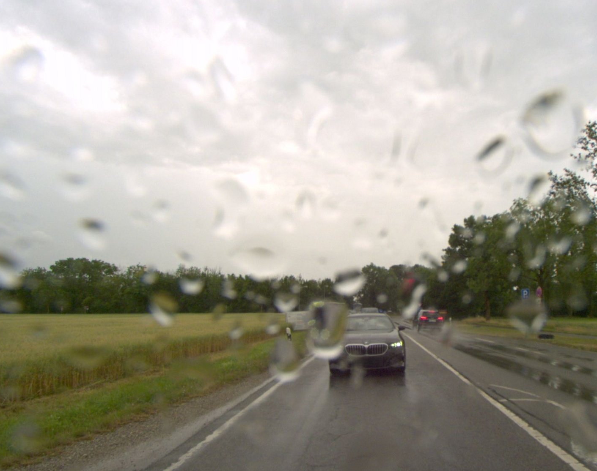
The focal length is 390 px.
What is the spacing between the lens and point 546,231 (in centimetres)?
3207

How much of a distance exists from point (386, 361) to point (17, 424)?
6976 mm

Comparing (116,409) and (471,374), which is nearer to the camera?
(116,409)

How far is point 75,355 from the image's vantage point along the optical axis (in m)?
10.6

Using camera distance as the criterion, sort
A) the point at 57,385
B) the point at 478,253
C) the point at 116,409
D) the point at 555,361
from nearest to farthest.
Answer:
the point at 116,409, the point at 57,385, the point at 555,361, the point at 478,253

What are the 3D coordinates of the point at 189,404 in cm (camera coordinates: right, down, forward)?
(-195, 308, 700)

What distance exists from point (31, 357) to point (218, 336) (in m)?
9.22

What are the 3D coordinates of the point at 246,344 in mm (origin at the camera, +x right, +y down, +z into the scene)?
(-2798, 6204, 21869)

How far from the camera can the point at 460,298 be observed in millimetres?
56098

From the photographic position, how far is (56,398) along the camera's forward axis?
9.29 meters

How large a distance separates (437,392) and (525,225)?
31.4m

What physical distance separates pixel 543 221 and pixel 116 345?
1338 inches

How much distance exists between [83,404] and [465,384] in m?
7.89

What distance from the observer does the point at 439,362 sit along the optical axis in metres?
10.9

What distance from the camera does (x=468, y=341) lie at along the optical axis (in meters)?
18.4

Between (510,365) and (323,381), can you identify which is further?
(510,365)

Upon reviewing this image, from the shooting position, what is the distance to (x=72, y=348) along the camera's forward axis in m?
12.3

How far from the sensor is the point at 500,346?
15.6 meters

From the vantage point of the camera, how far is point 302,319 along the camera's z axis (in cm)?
3553

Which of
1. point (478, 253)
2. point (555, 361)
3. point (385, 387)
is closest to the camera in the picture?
point (385, 387)

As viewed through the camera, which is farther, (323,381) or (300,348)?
(300,348)

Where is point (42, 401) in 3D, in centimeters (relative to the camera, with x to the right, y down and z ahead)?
(-551, 369, 896)

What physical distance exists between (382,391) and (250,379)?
11.6 ft
